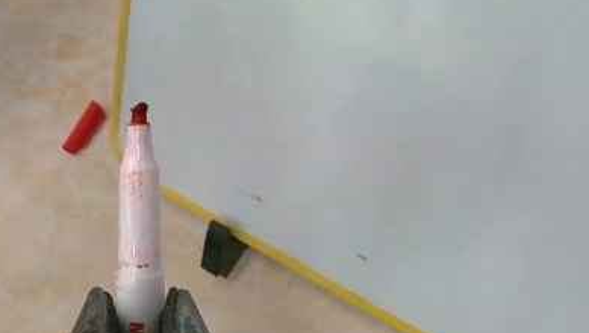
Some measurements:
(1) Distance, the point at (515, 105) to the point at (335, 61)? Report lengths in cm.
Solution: ~7.8 cm
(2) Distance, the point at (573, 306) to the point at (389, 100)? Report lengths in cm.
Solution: ~11.3 cm
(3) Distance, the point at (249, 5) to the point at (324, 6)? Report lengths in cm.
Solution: ~4.0 cm
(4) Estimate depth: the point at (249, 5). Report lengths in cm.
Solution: I'd say 32.2 cm.
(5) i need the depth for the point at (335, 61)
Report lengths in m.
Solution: Its depth is about 0.309 m.
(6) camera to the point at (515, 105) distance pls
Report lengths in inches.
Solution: It's 10.9 in away.
